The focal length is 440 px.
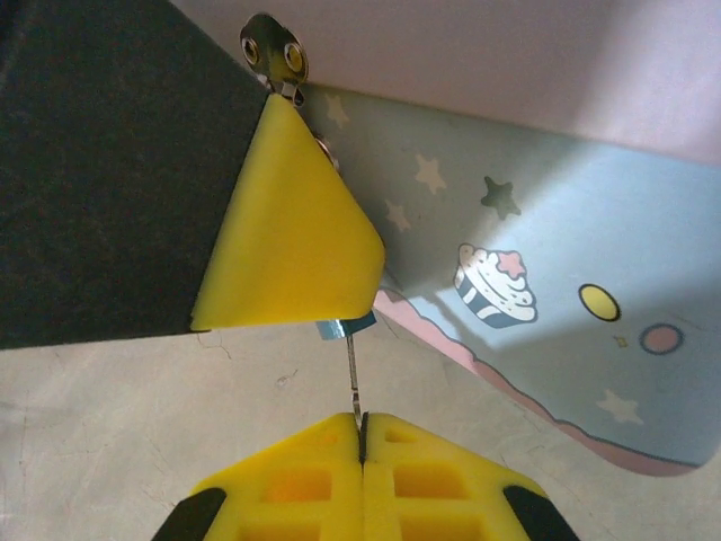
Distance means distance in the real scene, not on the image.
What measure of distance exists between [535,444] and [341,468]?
8.9cm

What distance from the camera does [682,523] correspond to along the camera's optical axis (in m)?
0.110

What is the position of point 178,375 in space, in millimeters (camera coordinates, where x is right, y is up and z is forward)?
(-91, -53, 227)

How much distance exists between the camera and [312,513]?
0.059 meters

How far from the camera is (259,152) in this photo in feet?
0.204

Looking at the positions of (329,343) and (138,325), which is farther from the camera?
(329,343)

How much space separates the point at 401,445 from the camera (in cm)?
7.6

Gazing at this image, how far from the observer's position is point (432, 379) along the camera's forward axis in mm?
160

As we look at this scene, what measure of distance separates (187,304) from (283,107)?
0.031 meters

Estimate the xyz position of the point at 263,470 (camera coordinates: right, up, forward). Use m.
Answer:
(-0.015, -0.031, 0.069)

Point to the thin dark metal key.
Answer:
(354,383)

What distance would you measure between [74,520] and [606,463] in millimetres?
237

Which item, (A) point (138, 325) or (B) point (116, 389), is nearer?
(A) point (138, 325)

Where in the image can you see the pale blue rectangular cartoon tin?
[541, 214]

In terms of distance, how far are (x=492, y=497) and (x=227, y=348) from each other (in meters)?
0.179

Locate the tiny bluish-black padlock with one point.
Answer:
[341, 328]

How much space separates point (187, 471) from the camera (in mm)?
195

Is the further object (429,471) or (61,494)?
(61,494)

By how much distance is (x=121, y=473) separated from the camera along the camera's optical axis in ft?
0.705

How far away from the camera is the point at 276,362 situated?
0.654 feet
